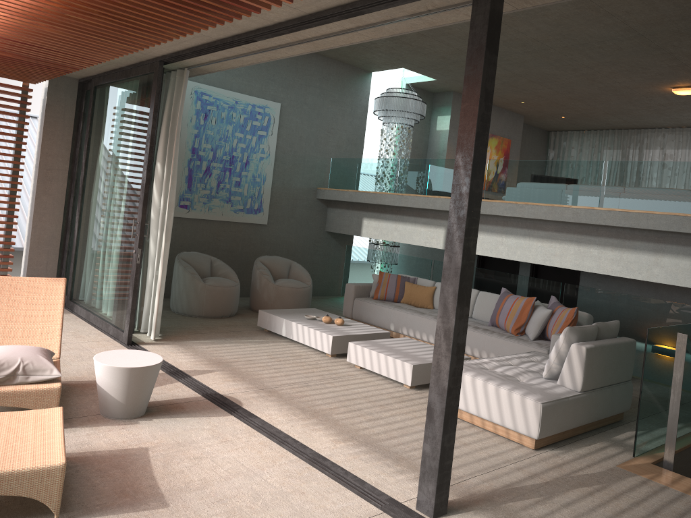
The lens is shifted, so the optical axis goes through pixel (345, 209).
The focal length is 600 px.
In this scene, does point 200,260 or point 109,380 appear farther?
point 200,260

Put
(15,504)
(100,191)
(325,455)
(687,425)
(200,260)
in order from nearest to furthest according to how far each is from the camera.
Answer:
(15,504) < (325,455) < (687,425) < (100,191) < (200,260)

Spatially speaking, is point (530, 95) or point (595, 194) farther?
point (530, 95)

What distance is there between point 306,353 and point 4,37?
13.8 feet

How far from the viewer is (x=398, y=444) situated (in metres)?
4.21

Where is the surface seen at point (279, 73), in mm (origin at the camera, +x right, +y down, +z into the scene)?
(-1115, -2268, 10006)

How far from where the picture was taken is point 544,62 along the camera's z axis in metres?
9.45

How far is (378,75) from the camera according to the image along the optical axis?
11.7 m

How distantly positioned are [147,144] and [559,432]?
4606 mm

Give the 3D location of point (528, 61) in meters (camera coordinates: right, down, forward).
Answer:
(2.91, -2.35, 9.52)

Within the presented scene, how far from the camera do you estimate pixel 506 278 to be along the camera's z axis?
8590 mm

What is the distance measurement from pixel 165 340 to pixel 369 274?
490 centimetres

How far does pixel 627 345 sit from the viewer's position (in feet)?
17.1

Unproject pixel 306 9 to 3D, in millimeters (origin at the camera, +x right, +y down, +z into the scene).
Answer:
(-267, -1375, 4099)

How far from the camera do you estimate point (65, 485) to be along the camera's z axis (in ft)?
10.4

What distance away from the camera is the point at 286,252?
34.0 ft

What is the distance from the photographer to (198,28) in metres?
4.26

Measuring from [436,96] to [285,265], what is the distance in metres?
5.49

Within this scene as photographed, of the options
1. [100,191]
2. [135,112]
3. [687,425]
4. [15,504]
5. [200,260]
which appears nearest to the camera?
[15,504]

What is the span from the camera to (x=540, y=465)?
13.6 ft

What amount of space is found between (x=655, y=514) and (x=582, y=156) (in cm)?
1246

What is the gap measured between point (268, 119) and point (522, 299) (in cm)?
513
